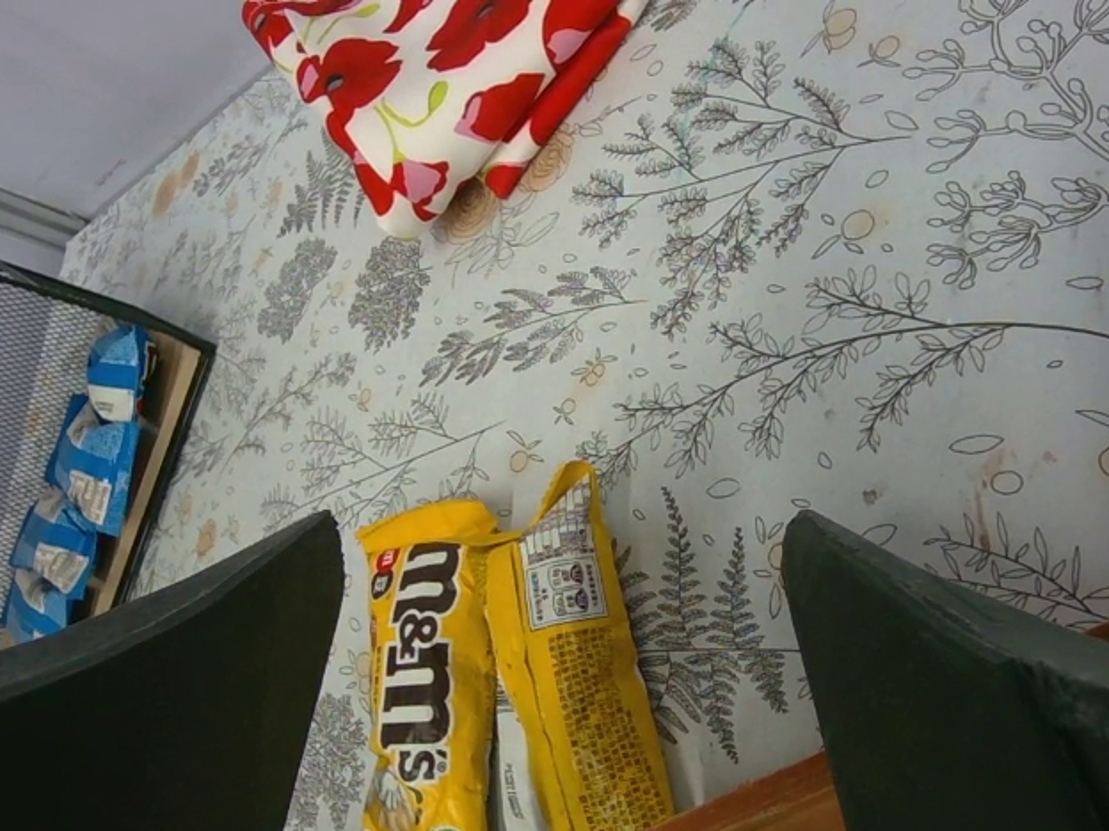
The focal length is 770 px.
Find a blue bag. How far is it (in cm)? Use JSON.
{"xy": [57, 537], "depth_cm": 45.5}
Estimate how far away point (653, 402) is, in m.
0.243
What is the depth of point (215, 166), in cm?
53.8
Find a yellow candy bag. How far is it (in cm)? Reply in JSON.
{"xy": [429, 640], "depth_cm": 25.2}
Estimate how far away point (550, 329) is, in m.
0.281
